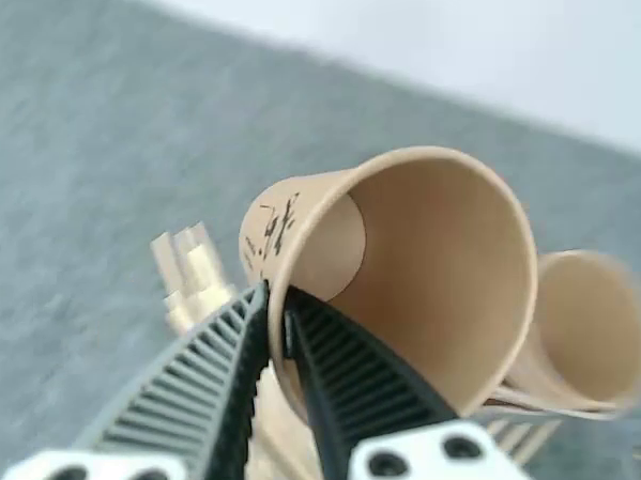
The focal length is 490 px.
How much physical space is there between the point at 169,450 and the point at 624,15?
20.06 inches

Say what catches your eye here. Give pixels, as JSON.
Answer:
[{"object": "brown paper cup", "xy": [410, 271]}]

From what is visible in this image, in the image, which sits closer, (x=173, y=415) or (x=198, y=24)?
(x=173, y=415)

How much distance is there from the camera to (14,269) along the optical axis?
0.34 metres

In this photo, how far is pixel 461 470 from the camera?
0.239 ft

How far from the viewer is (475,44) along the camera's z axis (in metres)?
0.46

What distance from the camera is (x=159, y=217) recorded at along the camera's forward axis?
0.38 meters

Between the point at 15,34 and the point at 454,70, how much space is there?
0.39 meters

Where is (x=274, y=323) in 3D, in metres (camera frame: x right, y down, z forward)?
(-0.012, 0.021, 0.124)

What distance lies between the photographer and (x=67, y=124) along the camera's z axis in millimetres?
382

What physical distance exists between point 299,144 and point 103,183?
167 millimetres

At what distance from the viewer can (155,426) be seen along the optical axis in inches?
3.38

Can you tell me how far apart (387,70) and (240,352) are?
1.439ft

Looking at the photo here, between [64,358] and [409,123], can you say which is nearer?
[64,358]

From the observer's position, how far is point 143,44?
1.359 ft

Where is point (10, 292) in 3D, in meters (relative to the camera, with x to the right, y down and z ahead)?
(-0.214, 0.036, 0.336)

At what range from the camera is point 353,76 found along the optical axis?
0.47 m

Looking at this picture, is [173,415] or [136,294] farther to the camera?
[136,294]
